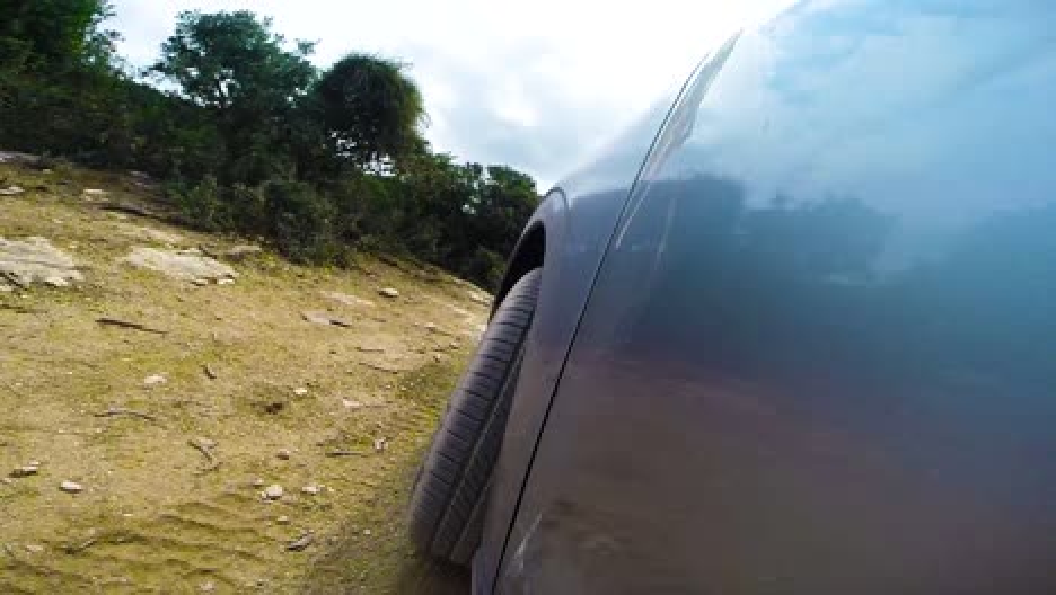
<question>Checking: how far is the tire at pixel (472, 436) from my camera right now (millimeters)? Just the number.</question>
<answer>1538</answer>
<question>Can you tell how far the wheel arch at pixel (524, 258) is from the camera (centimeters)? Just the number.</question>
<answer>198.7</answer>
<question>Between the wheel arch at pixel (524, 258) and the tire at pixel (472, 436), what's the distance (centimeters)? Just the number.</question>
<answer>59.0</answer>
